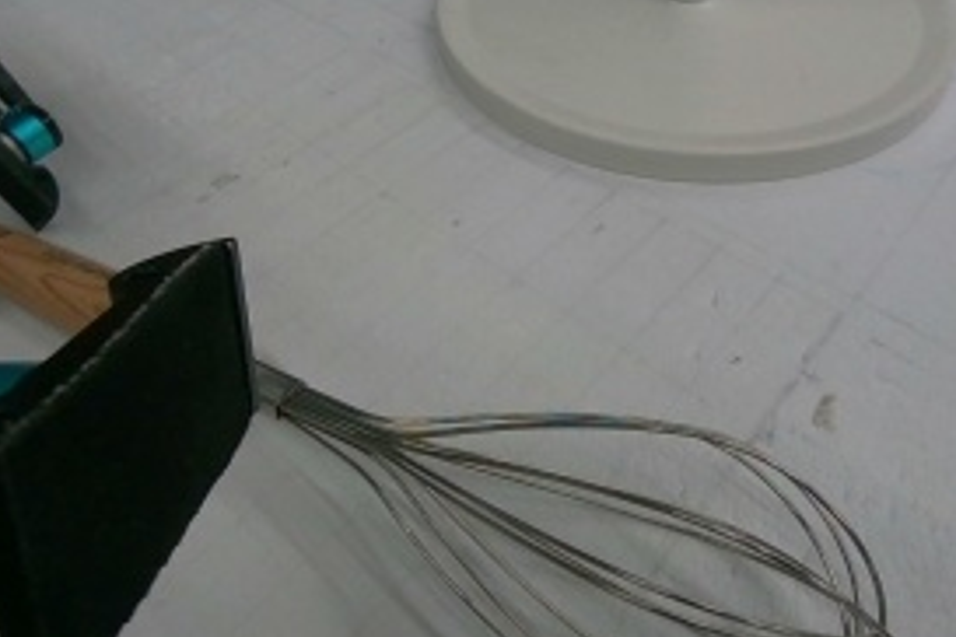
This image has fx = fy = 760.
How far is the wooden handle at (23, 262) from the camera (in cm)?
20.3
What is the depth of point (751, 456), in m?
0.181
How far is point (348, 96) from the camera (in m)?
0.291
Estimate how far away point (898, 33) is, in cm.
28.7
